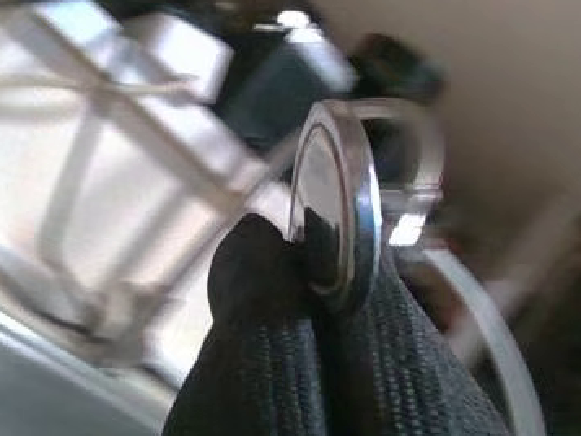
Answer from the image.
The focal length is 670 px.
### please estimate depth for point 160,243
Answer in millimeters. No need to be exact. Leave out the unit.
620

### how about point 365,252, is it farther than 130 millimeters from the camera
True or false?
false

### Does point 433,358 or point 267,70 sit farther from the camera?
point 267,70

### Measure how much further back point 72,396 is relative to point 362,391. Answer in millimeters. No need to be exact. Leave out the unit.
444

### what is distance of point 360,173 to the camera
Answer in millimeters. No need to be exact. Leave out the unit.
74

